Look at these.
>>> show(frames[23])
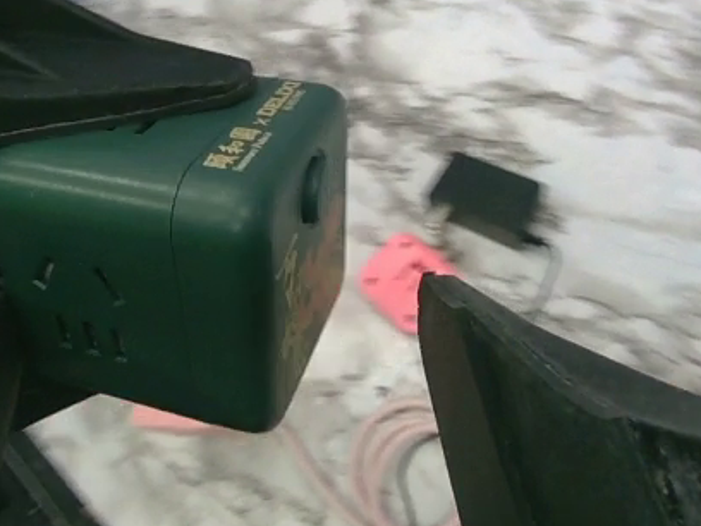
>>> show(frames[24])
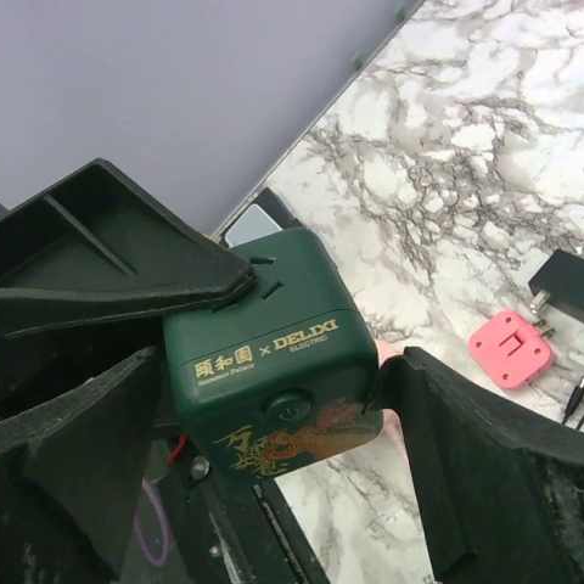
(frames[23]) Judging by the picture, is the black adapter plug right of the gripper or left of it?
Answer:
Right.
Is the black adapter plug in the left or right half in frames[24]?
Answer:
Right.
